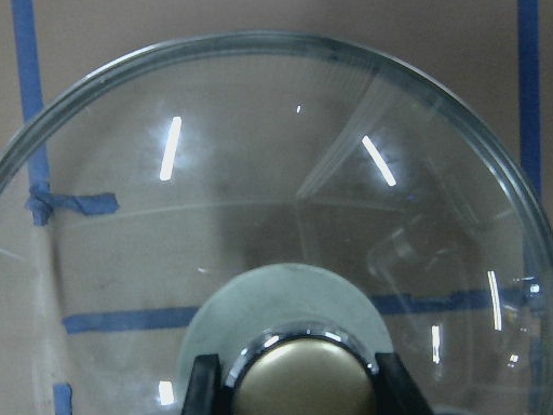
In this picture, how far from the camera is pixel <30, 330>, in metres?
roughly 0.246 metres
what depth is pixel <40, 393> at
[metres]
roughly 0.249 metres
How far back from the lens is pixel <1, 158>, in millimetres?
roughly 171 millimetres
